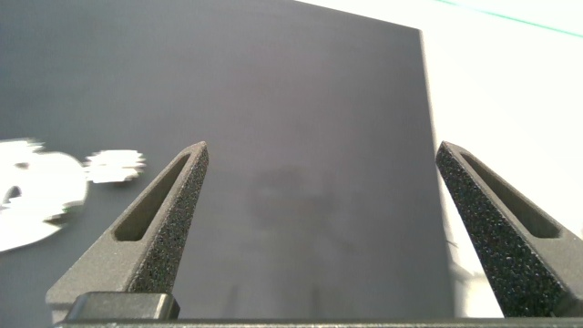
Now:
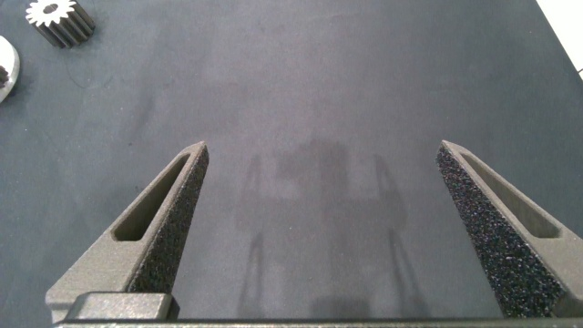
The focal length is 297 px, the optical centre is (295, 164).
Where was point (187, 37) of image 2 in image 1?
[200, 206]
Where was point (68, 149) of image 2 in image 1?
hidden
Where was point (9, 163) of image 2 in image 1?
[41, 290]
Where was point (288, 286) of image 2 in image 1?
out of view
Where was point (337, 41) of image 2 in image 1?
[306, 242]
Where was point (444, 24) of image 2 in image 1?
[380, 246]
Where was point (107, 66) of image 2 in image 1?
hidden
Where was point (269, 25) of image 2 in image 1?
[262, 212]
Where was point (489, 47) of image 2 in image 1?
[403, 276]
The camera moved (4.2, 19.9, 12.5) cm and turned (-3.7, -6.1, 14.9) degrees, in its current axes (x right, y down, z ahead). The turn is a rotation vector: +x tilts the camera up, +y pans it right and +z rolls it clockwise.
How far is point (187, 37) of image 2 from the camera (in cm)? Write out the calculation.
In image 1: (200, 206)
Lens distortion: small
Corrected for the turn = (200, 206) rotated by (3.7, 6.1, -14.9) degrees = (245, 204)
Disparity in y = 204 - 37 = 167 px
Pixels from centre = 204 - 164 = 40 px
Depth = (focal length · move down - pixels from centre · move ahead) / disparity = (297 · 19.9 - 40 · 12.5) / 167 = (5910.3 - 500) / 167 = 5410.3 / 167 = 32.4 cm
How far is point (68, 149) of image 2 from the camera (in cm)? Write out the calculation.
In image 1: hidden, so can't triangulate
Estimated depth ≈ 27.4 cm
